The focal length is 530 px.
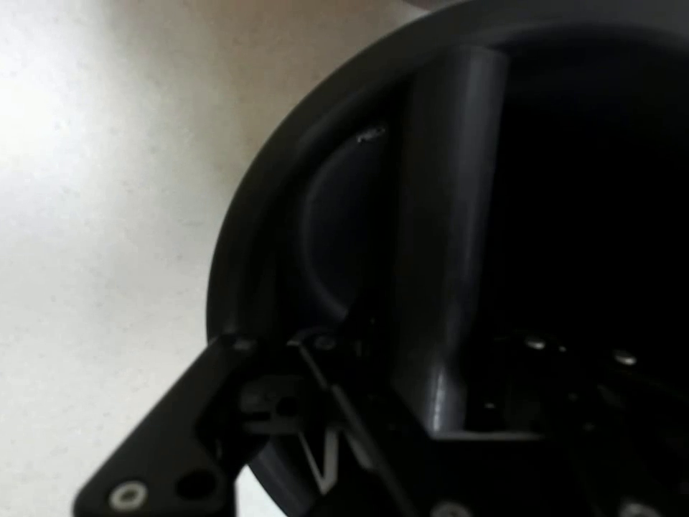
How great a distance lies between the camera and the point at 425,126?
0.124 meters

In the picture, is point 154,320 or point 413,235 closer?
point 413,235

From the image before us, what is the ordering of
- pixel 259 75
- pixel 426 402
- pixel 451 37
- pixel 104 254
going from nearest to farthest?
1. pixel 426 402
2. pixel 451 37
3. pixel 259 75
4. pixel 104 254

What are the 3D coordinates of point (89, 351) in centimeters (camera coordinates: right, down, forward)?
(-14.8, 5.4, 30.1)

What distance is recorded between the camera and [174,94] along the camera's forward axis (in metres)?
0.263

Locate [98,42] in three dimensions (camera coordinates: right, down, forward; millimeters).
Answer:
(-120, -106, 254)

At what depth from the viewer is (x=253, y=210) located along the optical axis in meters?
0.140

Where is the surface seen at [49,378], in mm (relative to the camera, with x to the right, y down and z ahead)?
(-174, 71, 304)

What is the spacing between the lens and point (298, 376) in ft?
0.361

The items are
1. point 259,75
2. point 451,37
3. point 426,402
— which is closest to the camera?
point 426,402

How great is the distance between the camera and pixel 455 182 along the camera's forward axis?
126 mm

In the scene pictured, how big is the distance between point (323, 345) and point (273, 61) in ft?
0.607

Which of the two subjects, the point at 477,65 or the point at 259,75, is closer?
the point at 477,65

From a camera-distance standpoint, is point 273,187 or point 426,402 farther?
point 273,187

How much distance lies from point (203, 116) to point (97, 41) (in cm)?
6.0

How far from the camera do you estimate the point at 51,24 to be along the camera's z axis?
0.250m

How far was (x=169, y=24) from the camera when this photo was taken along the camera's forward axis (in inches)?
9.99

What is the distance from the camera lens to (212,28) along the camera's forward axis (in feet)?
0.838

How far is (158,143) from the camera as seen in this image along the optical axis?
0.270 m

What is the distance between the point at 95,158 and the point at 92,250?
5.0 centimetres

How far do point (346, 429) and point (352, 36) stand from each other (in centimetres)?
21.6

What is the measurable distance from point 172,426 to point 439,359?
69mm

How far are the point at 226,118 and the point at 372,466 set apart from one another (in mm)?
221
